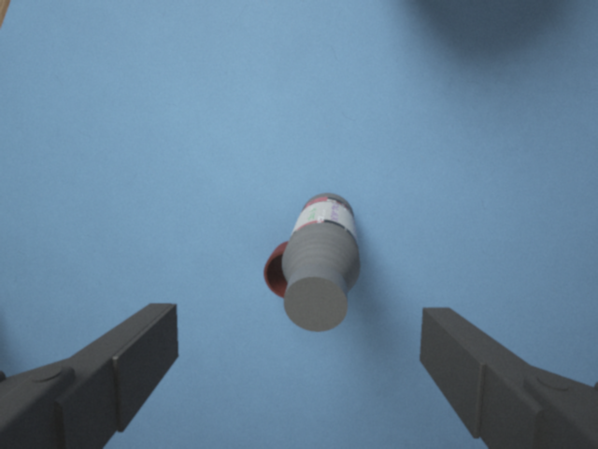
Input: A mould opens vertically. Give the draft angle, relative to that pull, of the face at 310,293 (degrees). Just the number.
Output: 90
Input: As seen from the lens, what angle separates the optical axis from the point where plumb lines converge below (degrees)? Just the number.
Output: 21
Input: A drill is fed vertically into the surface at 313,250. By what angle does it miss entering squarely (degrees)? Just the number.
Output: 68
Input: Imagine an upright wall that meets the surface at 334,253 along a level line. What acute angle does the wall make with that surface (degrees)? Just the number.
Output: 22
